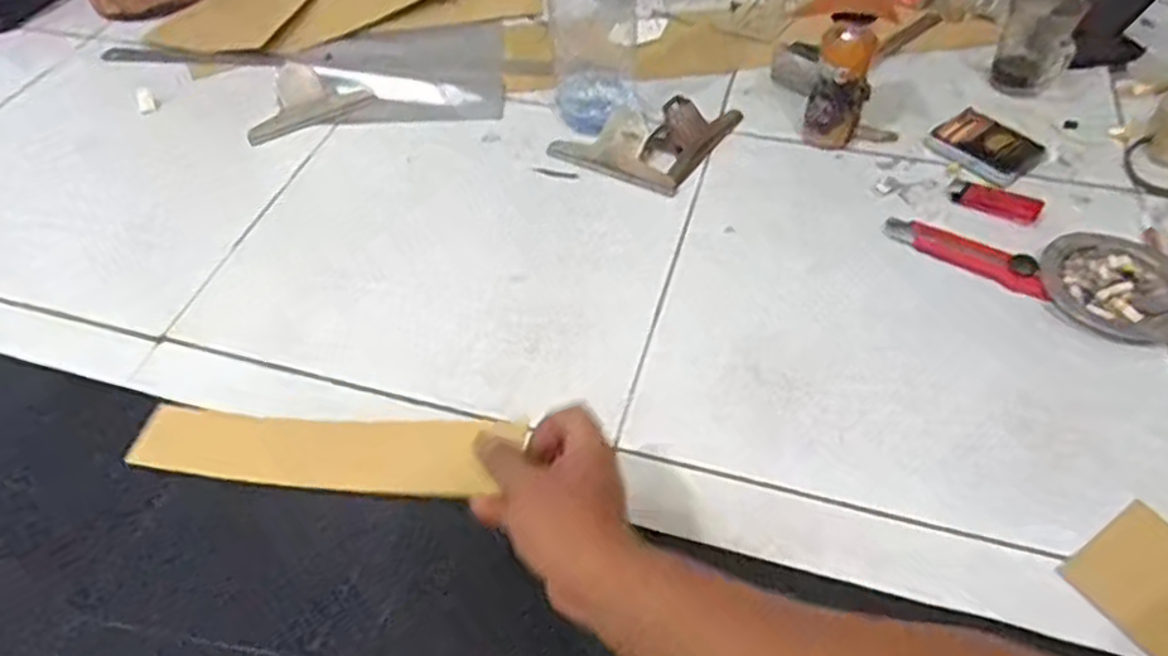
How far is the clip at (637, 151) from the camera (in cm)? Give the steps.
Edges: (547, 152), (743, 116)
True size parallel to the image plane ≈ 20.6 cm
Size in the image = √((743 - 547)² + (152 - 116)²) = 199 px
Focal length ≈ 790 px
Distance = focal length × true size / size in the image = 790 × 20.6 / 199 = 81.8 cm
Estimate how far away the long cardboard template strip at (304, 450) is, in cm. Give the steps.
Edges: (143, 426), (521, 446)
True size parallel to the image plane ≈ 27.0 cm
Size in the image = √((521 - 143)² + (446 - 426)²) = 379 px
Distance = focal length × true size / size in the image = 790 × 27.0 / 379 = 56.3 cm
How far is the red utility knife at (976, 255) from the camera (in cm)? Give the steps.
Edges: (882, 231), (1042, 281)
True size parallel to the image plane ≈ 14.5 cm
Size in the image = √((1042 - 882)² + (281 - 231)²) = 168 px
Distance = focal length × true size / size in the image = 790 × 14.5 / 168 = 68.2 cm
